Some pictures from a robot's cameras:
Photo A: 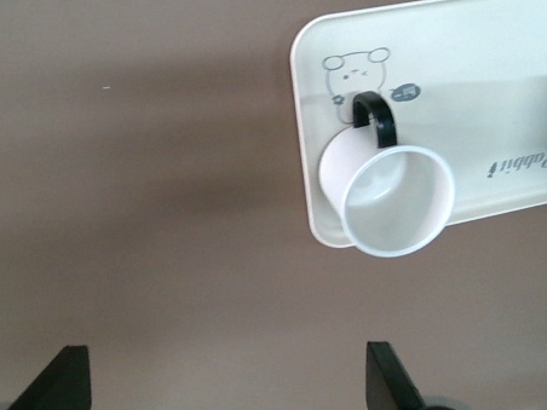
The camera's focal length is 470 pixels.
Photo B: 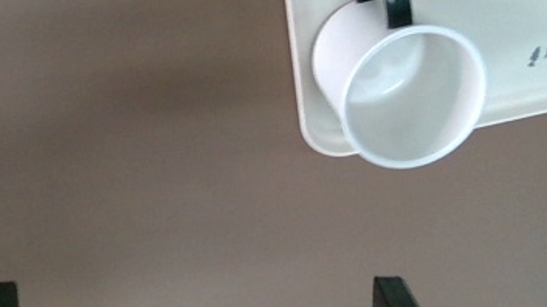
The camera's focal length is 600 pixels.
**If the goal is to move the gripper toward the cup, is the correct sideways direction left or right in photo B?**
right

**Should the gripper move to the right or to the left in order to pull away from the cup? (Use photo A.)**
left

